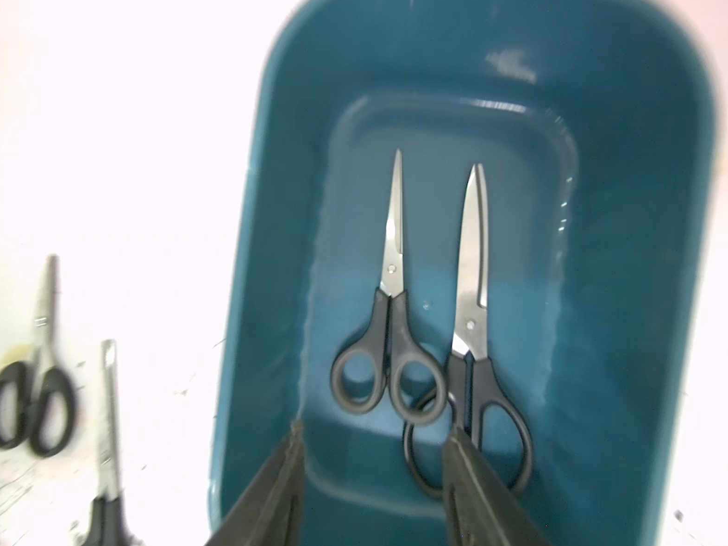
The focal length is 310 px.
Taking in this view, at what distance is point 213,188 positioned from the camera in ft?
0.621

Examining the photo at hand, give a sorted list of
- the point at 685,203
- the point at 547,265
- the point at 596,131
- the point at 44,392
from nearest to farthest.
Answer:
the point at 685,203, the point at 596,131, the point at 547,265, the point at 44,392

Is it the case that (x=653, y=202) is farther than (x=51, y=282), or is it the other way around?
(x=51, y=282)

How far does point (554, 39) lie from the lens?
12.0 centimetres

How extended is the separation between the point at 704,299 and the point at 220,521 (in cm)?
25.2

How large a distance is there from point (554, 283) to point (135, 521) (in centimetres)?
28.5

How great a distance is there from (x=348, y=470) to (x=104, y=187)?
8.63 inches

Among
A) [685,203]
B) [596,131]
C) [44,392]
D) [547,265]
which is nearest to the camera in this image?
[685,203]

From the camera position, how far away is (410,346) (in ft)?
0.542

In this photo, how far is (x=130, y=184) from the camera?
0.195 meters

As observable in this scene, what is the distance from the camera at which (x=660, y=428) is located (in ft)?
0.348

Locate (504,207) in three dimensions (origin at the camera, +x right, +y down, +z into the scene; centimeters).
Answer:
(7.6, -3.3, 16.6)

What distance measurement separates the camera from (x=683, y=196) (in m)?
0.107

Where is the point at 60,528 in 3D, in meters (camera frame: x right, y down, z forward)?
(-0.195, 0.153, 0.207)

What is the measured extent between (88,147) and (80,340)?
0.113 metres

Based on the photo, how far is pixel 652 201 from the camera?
0.119 metres

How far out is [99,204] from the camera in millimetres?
198

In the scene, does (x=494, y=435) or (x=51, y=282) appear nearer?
(x=494, y=435)

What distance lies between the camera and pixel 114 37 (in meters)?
0.194

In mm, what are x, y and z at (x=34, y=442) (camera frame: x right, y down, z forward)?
(-208, 100, 203)

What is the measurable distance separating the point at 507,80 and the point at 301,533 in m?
0.228

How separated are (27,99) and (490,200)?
293mm

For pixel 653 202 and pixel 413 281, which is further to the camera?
pixel 413 281
